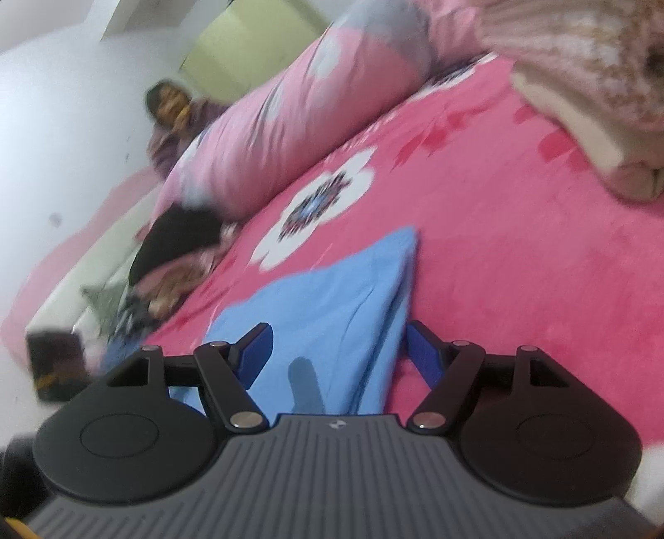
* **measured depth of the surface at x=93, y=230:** 129 centimetres
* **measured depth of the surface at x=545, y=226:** 14 centimetres
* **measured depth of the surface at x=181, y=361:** 8 centimetres
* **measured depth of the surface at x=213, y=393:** 7 centimetres
